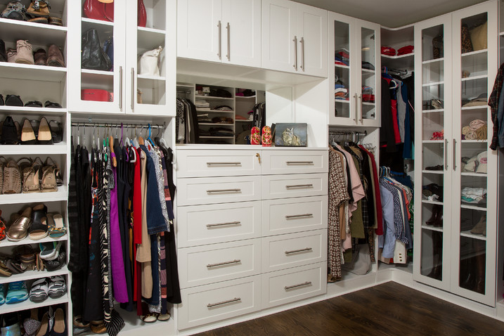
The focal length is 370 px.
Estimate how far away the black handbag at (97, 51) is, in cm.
220.3
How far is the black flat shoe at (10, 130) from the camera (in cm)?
210.5
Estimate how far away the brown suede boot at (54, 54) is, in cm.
214.1
